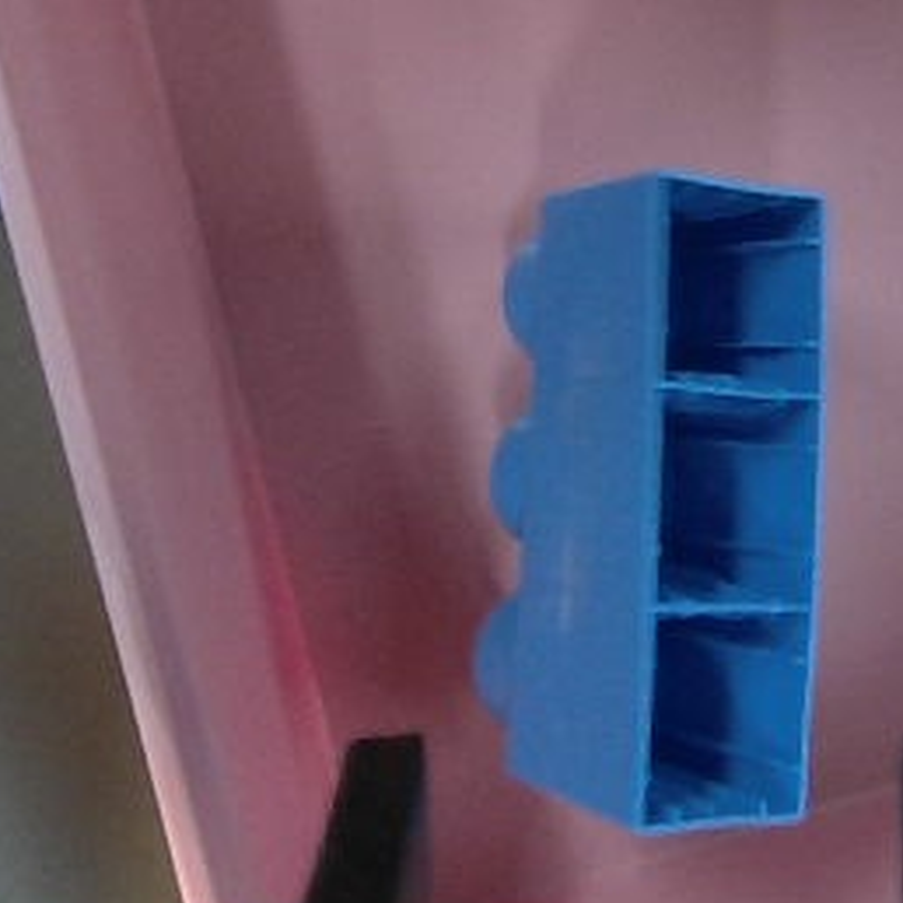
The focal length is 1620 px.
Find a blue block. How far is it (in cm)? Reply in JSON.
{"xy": [652, 656], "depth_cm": 24.2}
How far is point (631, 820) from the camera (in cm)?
23.6
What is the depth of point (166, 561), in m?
0.19
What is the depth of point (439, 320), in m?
0.30
